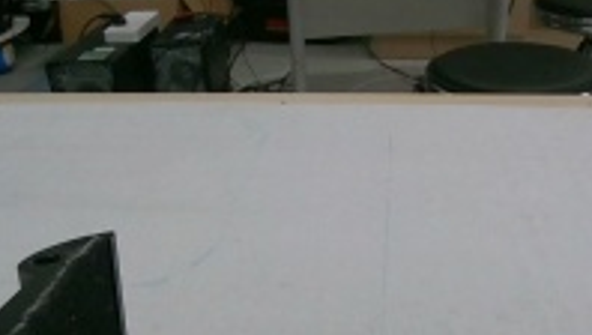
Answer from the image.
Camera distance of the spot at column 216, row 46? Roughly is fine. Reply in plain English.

The estimated depth of the spot at column 216, row 46 from the camera is 1.96m.

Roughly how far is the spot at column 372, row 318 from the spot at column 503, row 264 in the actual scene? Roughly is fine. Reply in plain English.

Measured in 3D, the distance from the spot at column 372, row 318 to the spot at column 503, row 264 is 0.06m.

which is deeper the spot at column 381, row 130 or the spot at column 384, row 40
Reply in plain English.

Seen from the camera, of the spot at column 381, row 130 and the spot at column 384, row 40 the further one is the spot at column 384, row 40.

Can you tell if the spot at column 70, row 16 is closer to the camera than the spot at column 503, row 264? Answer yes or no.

No.

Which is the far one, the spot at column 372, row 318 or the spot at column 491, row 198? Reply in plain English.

In terms of distance to the camera, between the spot at column 372, row 318 and the spot at column 491, row 198 the larger belongs to the spot at column 491, row 198.

